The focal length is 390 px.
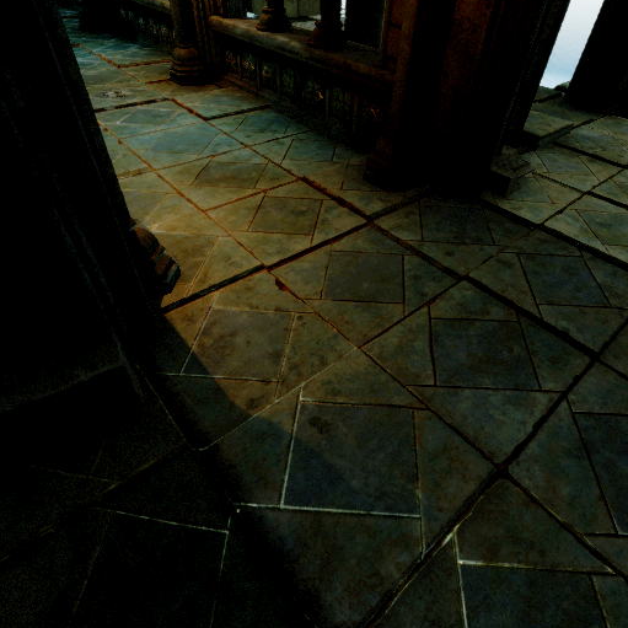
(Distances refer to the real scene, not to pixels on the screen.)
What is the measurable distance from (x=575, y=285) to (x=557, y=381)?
885 mm

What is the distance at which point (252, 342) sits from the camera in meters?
2.22

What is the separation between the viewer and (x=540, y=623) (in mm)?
1333

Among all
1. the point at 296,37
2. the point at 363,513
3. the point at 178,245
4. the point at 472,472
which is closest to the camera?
the point at 363,513

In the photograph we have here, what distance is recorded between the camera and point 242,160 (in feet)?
12.8

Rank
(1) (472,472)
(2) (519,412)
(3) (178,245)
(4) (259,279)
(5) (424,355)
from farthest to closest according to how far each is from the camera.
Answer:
(3) (178,245) > (4) (259,279) > (5) (424,355) > (2) (519,412) > (1) (472,472)

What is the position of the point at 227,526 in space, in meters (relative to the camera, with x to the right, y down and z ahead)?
(-0.33, 0.82, 1.55)

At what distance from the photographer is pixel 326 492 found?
1604 millimetres

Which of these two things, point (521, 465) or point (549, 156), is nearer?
point (521, 465)

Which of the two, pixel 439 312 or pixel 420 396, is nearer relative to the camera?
pixel 420 396

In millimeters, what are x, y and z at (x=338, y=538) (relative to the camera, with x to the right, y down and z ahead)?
(95, 841, 1484)

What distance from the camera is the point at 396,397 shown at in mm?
1923

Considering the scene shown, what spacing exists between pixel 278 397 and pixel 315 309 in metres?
0.69

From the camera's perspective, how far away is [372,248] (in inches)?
115

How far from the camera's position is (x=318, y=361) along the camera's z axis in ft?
6.98

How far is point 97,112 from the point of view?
4721 millimetres

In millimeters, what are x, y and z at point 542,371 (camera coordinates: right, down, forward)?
(1251, 317, 2095)

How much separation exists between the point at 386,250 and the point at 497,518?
1.89 meters

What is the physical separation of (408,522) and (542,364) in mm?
1211

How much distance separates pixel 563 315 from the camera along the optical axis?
2.36m

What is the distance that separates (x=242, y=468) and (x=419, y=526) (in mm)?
742

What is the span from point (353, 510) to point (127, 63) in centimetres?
724

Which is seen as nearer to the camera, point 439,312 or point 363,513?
point 363,513
